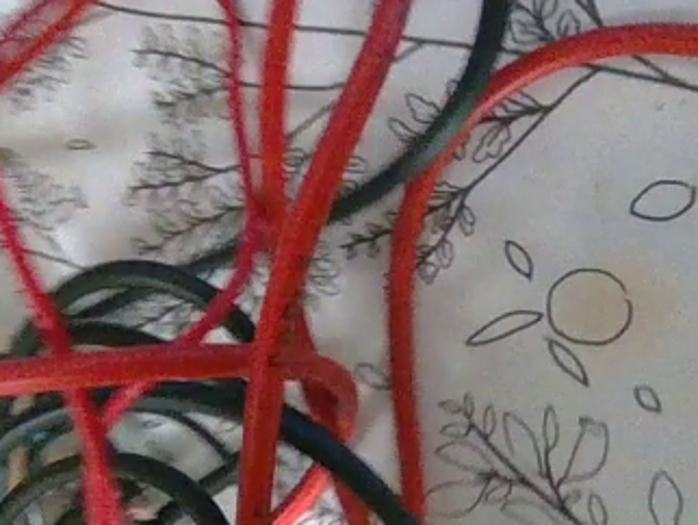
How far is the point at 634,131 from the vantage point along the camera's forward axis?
0.097m

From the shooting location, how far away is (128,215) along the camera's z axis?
125 millimetres

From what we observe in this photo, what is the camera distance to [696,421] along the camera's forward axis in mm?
96

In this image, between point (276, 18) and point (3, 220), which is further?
point (3, 220)

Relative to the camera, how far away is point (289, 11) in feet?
0.356

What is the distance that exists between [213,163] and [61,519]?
0.061m

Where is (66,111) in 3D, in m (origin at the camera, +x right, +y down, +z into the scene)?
(-0.044, -0.024, 0.129)

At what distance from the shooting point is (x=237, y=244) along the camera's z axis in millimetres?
118

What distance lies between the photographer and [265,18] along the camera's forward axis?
0.114 m

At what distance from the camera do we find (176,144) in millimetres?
121

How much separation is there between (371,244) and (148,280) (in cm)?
3.2

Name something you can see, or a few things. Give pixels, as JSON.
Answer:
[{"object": "red cable", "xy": [280, 218]}]

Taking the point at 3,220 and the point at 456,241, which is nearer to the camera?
the point at 456,241

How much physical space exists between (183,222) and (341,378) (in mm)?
35

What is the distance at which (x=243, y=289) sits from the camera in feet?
0.378

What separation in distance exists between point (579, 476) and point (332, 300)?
3.7 cm

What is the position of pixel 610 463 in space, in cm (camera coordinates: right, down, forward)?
(2.9, 2.3, 10.0)
